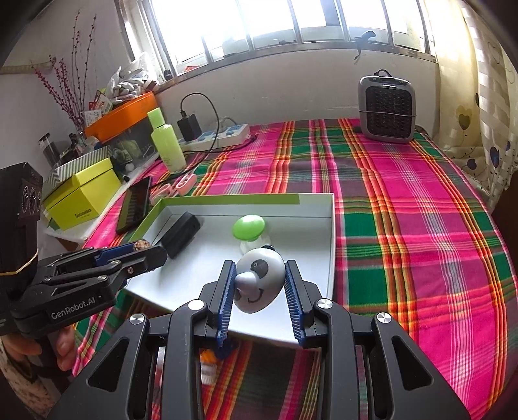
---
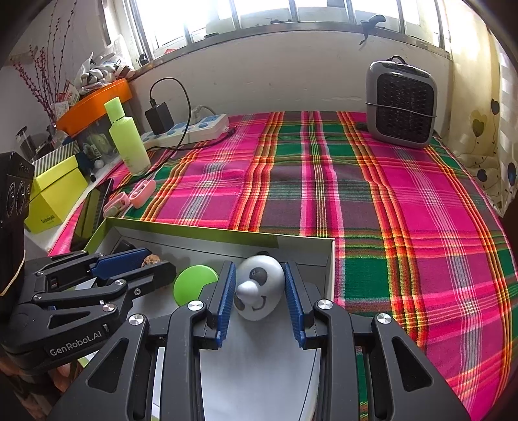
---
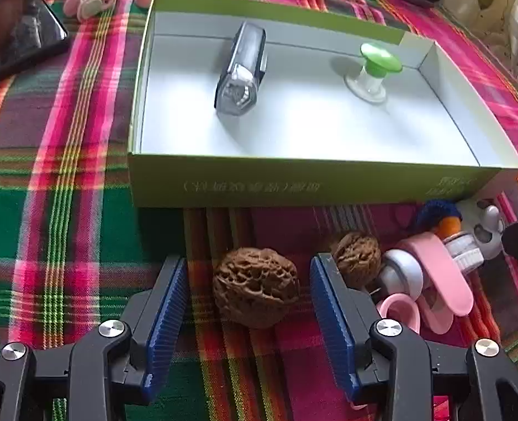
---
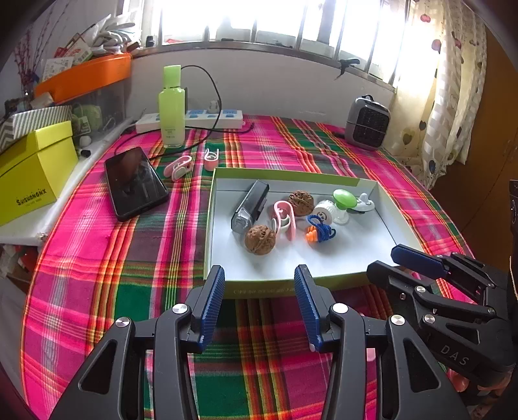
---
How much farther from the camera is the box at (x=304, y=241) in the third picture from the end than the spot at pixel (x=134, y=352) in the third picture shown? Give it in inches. 2.0
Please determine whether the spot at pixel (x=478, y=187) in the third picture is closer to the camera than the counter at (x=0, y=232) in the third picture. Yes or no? No
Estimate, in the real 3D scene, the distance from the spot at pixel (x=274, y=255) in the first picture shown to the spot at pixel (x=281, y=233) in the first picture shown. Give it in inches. 4.0
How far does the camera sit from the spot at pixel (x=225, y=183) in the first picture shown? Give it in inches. 12.8
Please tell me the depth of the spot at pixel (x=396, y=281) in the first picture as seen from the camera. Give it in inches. 5.7
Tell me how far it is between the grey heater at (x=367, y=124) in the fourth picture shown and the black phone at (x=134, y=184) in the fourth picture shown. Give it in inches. 20.2
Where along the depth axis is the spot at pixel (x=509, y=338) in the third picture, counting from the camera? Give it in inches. 5.9
